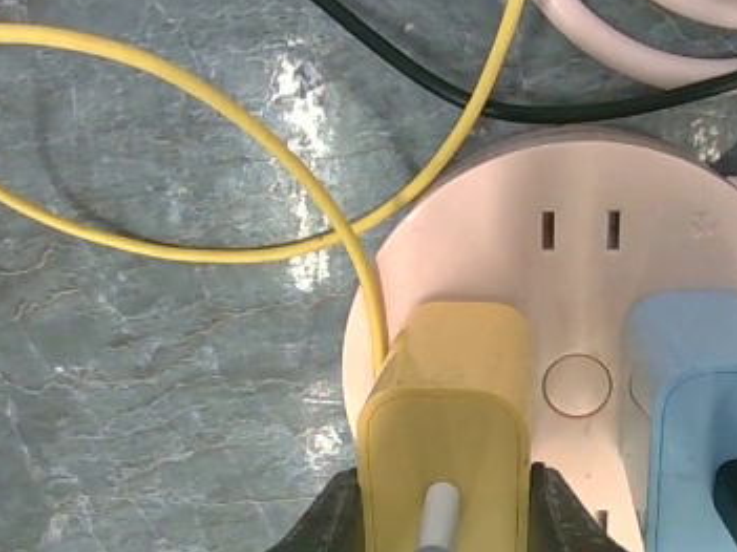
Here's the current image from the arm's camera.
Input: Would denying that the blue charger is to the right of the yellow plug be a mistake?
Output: yes
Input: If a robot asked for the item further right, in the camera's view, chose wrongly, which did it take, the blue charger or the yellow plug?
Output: the yellow plug
